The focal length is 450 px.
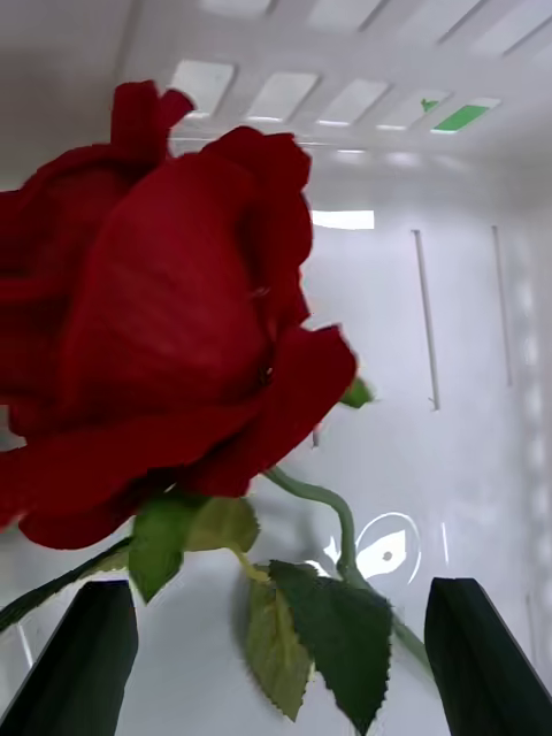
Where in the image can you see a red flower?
(161,312)

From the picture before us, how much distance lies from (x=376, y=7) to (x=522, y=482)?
19.6cm

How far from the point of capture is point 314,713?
161 mm

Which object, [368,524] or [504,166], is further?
[504,166]

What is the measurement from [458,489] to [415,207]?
0.394ft

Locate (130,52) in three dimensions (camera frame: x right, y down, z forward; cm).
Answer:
(-2.9, -6.7, 9.4)

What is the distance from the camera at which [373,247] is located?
0.177 metres

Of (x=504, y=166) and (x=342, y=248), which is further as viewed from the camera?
(x=504, y=166)

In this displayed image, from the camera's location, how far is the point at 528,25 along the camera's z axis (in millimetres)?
110

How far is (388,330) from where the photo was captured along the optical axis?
181 millimetres

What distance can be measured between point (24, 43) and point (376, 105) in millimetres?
98

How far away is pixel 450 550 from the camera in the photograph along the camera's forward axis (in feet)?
0.618

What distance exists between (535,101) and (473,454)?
0.136 meters

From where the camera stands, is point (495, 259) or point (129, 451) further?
point (495, 259)

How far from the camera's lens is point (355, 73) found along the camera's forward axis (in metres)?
0.118

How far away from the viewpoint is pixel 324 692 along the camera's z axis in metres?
0.162

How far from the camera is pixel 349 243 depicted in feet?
0.566

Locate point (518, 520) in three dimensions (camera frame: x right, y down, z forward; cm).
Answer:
(11.4, 7.0, 20.6)
